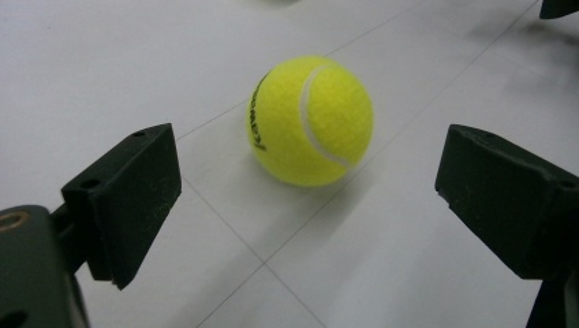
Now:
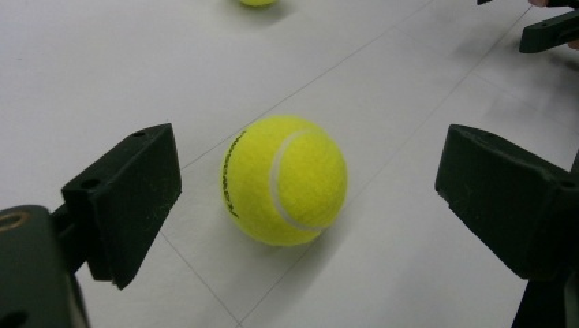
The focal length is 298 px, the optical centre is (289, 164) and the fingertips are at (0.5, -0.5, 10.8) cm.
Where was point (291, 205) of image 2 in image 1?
[321, 130]
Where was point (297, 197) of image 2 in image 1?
[326, 121]
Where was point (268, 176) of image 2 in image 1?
[298, 101]
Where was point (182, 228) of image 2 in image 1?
[205, 175]
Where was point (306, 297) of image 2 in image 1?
[332, 241]
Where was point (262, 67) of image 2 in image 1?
[282, 40]
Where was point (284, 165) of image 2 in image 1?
[313, 91]
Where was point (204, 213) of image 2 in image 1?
[227, 164]
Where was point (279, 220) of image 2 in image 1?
[308, 147]
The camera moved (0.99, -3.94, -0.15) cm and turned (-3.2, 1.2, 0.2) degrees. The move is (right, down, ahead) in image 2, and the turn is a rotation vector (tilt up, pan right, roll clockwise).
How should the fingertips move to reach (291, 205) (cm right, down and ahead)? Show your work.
Match in image 1: (321, 130)
Lens distortion: small
Without the rotation = (321, 130) rotated by (3.2, -1.2, -0.2) degrees = (315, 113)
Shift in y = 113 - 205 = -92 px
Pixels from centre = 113 - 164 = -51 px
Depth = (focal length * move down - pixels from centre * move ahead) / shift = (298 * (-3.94) - (-51) * (-0.15)) / (-92) = (-1174.12 - 7.65) / (-92) = -1181.77 / (-92) = 12.8 cm
Right of the camera = (x - centre x) * depth / focal length = (291 - 289) * 12.8 / 298 = 0.1 cm
Down from the camera = (y - centre y) * depth / focal length = (205 - 164) * 12.8 / 298 = 1.8 cm
From the fingertips = (right, down, depth) - fingertips = (0.1, 1.8, 12.8) - (0.5, -0.5, 10.8) = (-0.4, 2.3, 2.0) cm
Is that point where the fingertips would close? no
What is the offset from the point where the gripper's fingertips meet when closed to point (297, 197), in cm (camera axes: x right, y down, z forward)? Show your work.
Match in image 1: (326, 121)
Lens distortion: small
Without the rotation = (326, 121) rotated by (3.2, -1.2, -0.2) degrees = (320, 104)
Shift in y = 104 - 197 = -93 px
Pixels from centre = 104 - 164 = -60 px
Depth = (focal length * move down - pixels from centre * move ahead) / shift = (298 * (-3.94) - (-60) * (-0.15)) / (-93) = (-1174.12 - 9) / (-93) = -1183.12 / (-93) = 12.7 cm
Right of the camera = (x - centre x) * depth / focal length = (297 - 289) * 12.7 / 298 = 0.3 cm
Down from the camera = (y - centre y) * depth / focal length = (197 - 164) * 12.7 / 298 = 1.4 cm
From the fingertips = (right, down, depth) - fingertips = (0.3, 1.4, 12.7) - (0.5, -0.5, 10.8) = (-0.2, 1.9, 1.9) cm
Is that point where the fingertips would close? no
